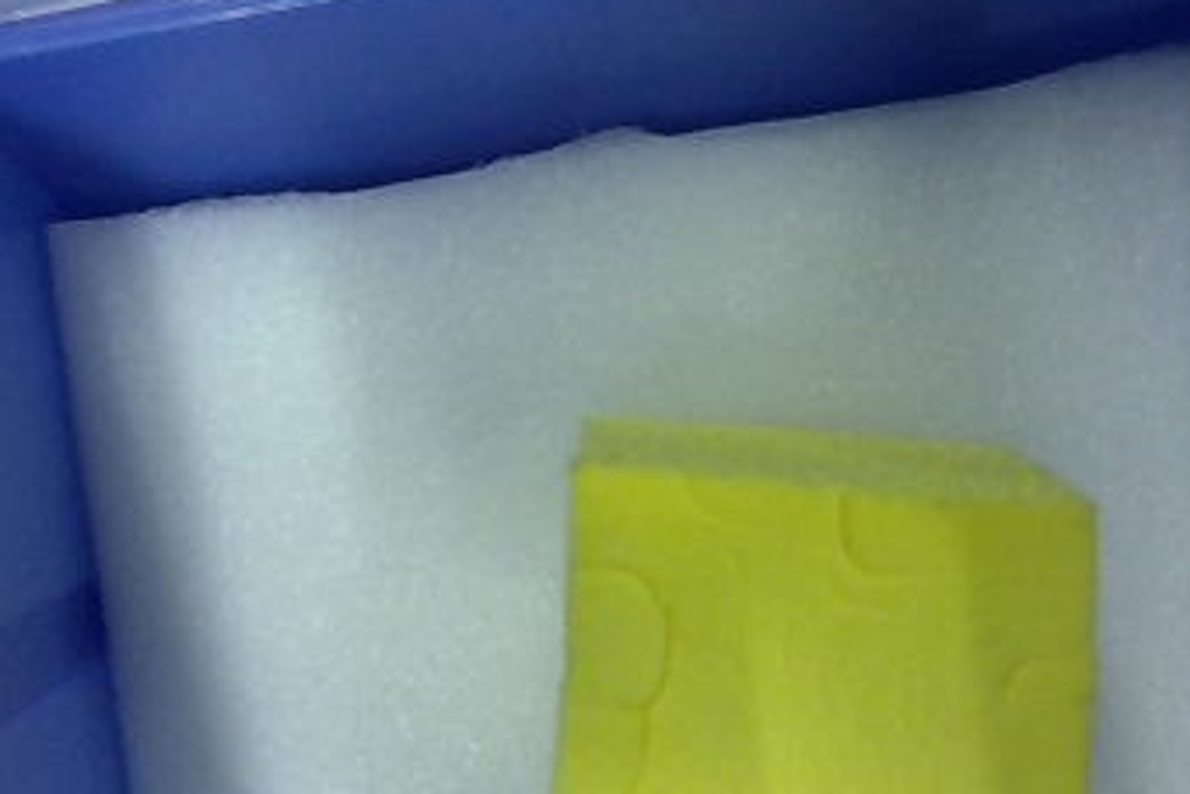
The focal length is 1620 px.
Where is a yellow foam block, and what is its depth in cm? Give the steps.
Pixel: (820, 788)
Edges: (562, 729), (1086, 769)
Apparent size = sqrt((1086 - 562)^2 + (769 - 729)^2) = 526 px
Actual size: about 5.5 cm
Depth = focal length * actual size / apparent size = 1620 * 5.5 / 526 = 16.9 cm
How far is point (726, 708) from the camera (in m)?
0.173
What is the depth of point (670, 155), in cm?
23.6
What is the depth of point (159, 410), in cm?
24.0
